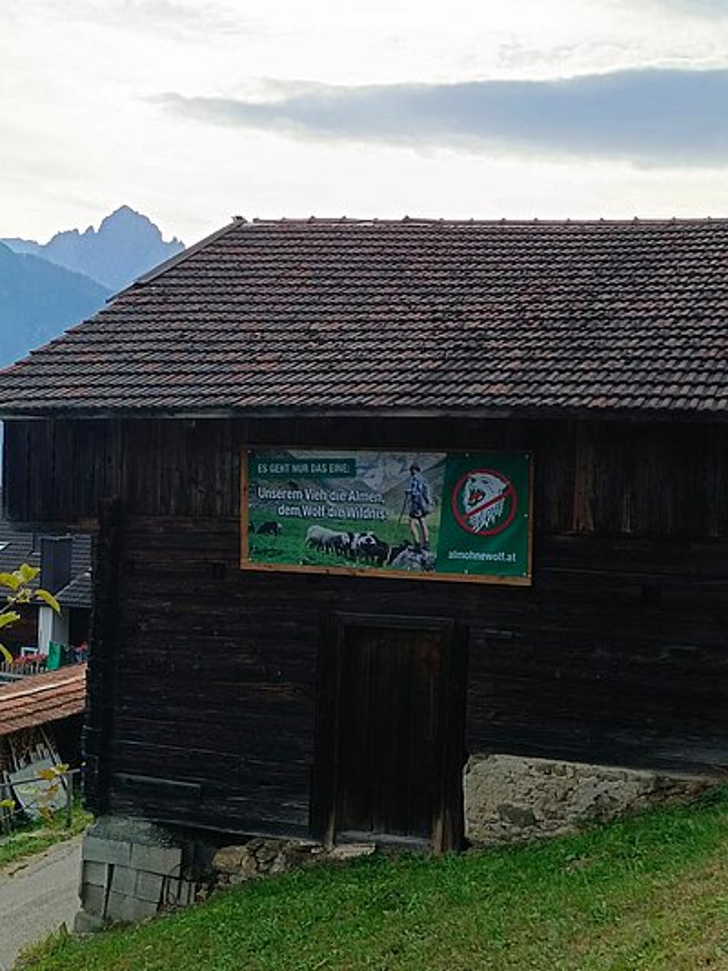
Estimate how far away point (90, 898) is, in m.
12.332
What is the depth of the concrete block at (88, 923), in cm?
1232.8
